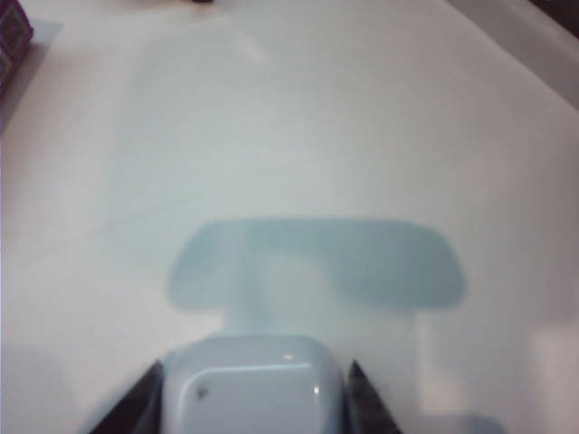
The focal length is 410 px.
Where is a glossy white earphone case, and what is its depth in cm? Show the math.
Pixel: (254, 389)
Endpoints: (162, 384), (343, 384)
Apparent span = 343 − 162 = 181 px
Actual span ≈ 4.2 cm
Distance from the camera = focal length × actual span ÷ apparent span = 410 × 4.2 ÷ 181 = 9.5 cm
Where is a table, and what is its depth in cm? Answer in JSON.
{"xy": [298, 136], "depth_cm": 13.4}
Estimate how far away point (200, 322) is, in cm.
11.2
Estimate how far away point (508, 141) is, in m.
0.139
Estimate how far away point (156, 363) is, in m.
0.106
